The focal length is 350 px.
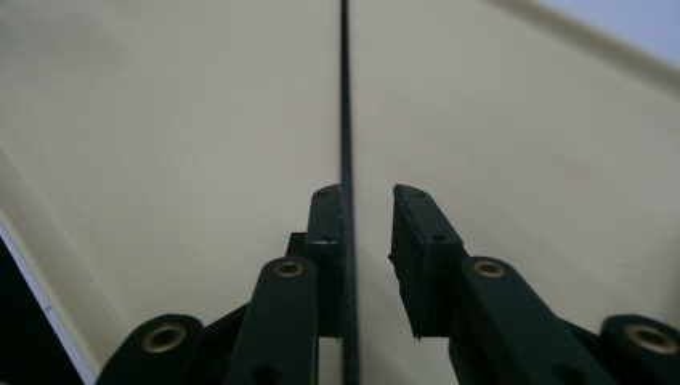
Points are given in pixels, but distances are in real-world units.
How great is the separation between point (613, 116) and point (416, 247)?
0.510 feet

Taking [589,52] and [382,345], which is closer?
[382,345]

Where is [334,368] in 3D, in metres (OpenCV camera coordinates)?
(-0.002, 0.060, 0.118)

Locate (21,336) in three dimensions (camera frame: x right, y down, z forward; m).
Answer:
(-0.115, 0.052, 0.126)

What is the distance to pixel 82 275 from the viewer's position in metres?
0.14

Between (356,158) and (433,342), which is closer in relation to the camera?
(433,342)

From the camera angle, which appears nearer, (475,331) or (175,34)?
(475,331)

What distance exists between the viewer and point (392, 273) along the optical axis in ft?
0.44

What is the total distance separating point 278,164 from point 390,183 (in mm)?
51

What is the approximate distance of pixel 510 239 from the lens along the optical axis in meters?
0.14

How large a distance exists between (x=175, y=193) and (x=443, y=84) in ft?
0.46

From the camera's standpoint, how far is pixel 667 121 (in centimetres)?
16.6

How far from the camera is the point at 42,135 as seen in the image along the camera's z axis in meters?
0.17

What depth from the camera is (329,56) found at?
0.630 feet

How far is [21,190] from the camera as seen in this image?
6.04 inches

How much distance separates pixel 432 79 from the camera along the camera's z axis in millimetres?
183

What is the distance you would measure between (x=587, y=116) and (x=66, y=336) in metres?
0.24

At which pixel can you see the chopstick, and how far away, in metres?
[345, 97], 0.177 metres
